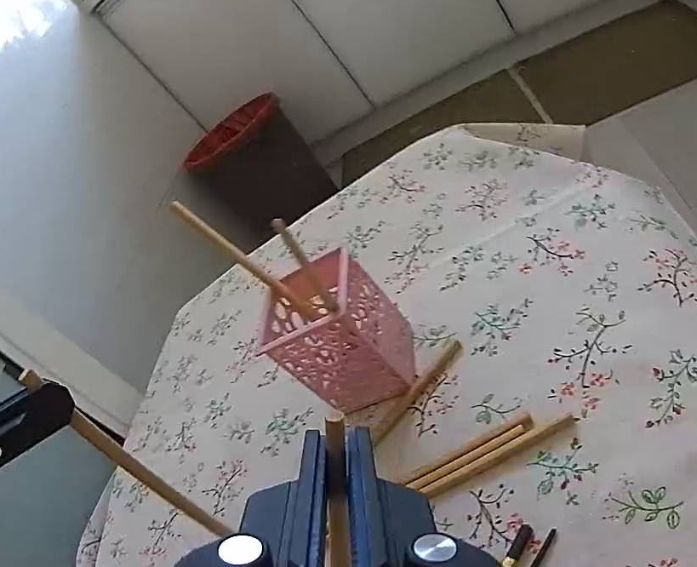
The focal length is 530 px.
Give me the range from the camera to the holder located at x=347, y=345.

14.0 inches.

Work out how far point x=208, y=364 is from the camera's viewpoint.

23.2 inches.

Work out how far point x=125, y=137 is from the camera's viewpoint.

40.9 inches.

In this picture, how far from the camera is point x=522, y=66?

46.2 inches.

